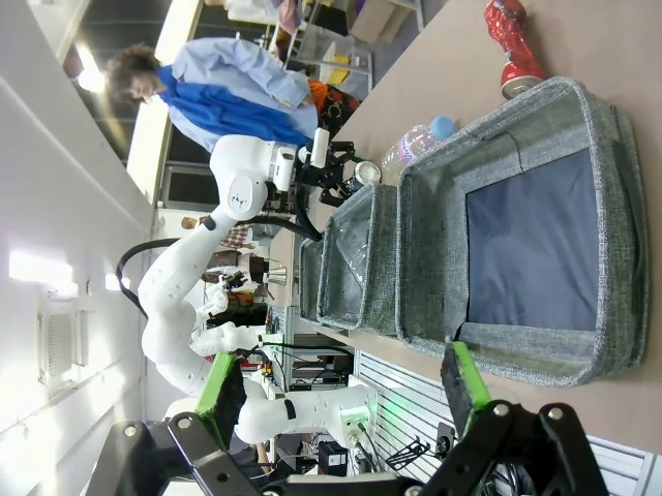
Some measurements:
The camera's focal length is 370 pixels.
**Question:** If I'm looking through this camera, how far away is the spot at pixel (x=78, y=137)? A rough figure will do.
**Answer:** 2.7 m

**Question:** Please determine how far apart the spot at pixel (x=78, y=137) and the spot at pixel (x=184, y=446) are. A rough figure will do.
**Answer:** 3.6 m

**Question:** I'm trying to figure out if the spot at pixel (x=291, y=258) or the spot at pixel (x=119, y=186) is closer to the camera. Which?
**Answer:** the spot at pixel (x=291, y=258)

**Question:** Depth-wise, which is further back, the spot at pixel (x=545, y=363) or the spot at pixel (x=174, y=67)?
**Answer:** the spot at pixel (x=174, y=67)

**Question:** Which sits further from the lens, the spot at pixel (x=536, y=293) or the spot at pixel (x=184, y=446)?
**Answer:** the spot at pixel (x=536, y=293)

